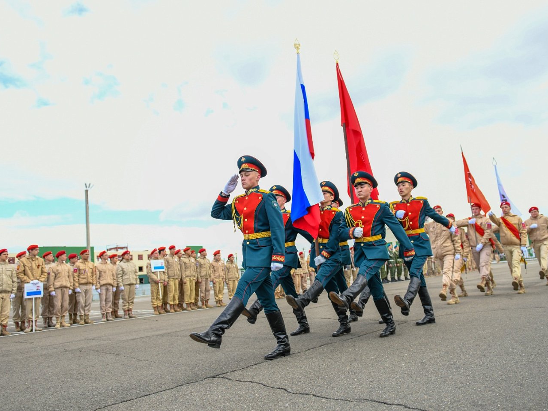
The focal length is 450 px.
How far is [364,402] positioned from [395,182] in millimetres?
4989

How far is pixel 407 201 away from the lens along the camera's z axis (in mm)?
7318

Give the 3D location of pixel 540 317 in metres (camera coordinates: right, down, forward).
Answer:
(3.66, 1.53, 6.02)

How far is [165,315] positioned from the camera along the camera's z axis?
507 inches

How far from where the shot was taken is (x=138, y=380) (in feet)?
14.2

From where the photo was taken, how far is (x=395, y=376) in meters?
3.66

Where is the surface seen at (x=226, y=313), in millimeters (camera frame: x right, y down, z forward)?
(-488, 1111, 4592)

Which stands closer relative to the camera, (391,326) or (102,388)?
(102,388)

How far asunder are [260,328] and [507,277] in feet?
43.1

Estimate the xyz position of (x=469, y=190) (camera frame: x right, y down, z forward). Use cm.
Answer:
(518, -38, 1164)

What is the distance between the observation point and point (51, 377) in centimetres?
483

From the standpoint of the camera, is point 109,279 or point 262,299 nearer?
point 262,299

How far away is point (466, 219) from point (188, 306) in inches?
365

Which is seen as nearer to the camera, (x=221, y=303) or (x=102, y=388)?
(x=102, y=388)

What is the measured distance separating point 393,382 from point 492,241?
8.91 meters

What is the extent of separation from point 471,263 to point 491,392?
23.8 m

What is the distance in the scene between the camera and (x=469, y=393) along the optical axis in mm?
3086

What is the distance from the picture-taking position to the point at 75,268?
12.9 m

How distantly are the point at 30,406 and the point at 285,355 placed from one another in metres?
2.48

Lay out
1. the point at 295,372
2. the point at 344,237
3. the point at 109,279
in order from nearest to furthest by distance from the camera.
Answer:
the point at 295,372 < the point at 344,237 < the point at 109,279

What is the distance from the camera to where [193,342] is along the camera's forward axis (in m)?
6.56

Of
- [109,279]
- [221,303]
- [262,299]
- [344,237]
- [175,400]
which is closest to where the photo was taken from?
[175,400]

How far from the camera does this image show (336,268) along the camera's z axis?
630cm
